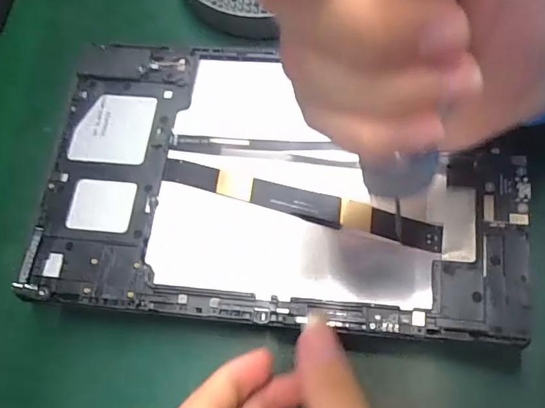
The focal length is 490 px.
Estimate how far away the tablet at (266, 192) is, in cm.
25.2
